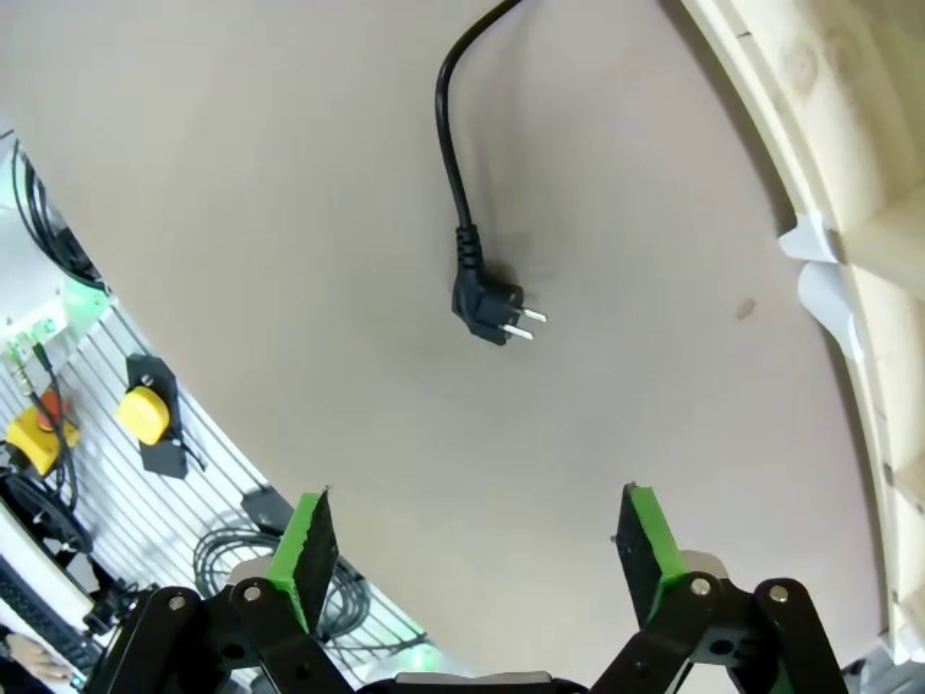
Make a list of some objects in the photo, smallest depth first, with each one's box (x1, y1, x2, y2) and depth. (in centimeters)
- black power plug: [435, 0, 546, 346]; 28.9 cm
- coiled black cable: [10, 140, 107, 291]; 42.7 cm
- yellow emergency stop button: [117, 386, 169, 445]; 48.7 cm
- coiled black cable: [0, 468, 92, 554]; 53.7 cm
- coiled black cable: [192, 526, 428, 655]; 61.9 cm

